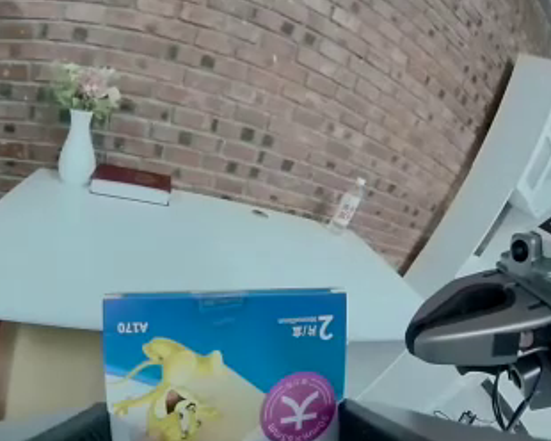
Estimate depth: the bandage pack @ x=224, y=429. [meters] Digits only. 0.064
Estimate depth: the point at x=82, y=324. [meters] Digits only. 0.307
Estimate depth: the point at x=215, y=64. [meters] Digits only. 0.805
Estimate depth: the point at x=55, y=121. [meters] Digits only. 0.671
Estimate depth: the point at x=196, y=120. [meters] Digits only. 0.856
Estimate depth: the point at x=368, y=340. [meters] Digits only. 0.564
